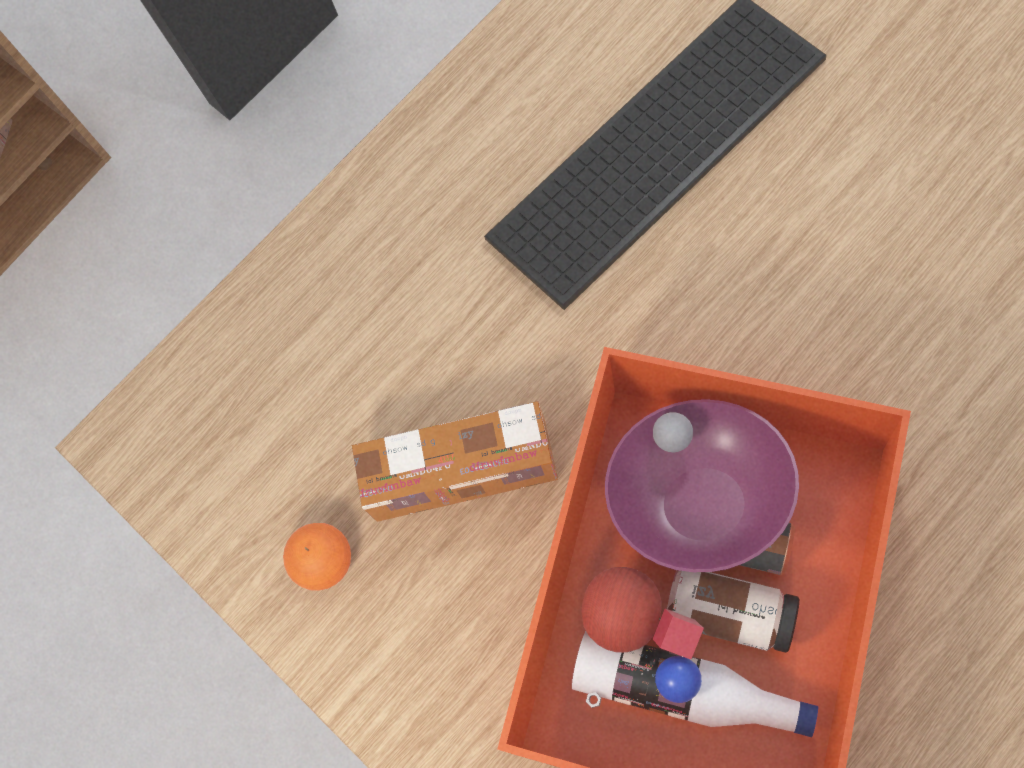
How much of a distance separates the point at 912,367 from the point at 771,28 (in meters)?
0.442

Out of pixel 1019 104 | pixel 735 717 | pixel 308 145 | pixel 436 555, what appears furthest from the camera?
pixel 308 145

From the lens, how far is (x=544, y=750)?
1.200m

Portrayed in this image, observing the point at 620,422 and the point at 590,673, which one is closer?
the point at 590,673

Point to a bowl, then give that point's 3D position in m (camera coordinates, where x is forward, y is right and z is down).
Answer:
(703, 488), at (1.209, 0.192, 0.105)

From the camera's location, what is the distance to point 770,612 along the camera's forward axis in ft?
3.792

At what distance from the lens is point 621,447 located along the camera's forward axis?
1.201 m

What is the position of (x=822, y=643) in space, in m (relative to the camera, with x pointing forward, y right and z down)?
(1.199, 0.309, 0.258)

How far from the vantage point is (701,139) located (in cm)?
138.9

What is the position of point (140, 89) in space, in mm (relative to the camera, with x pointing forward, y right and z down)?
(2651, -817, -647)

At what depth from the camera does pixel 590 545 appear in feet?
4.138

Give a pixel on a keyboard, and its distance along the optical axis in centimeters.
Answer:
(653, 150), 138.9 centimeters

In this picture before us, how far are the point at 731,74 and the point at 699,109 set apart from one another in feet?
0.193

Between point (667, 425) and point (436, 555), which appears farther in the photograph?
point (436, 555)

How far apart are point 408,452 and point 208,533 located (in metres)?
0.255

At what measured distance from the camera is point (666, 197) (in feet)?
4.495

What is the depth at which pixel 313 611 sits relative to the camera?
128.0cm

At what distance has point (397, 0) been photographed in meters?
2.639

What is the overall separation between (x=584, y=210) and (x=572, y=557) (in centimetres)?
39.8
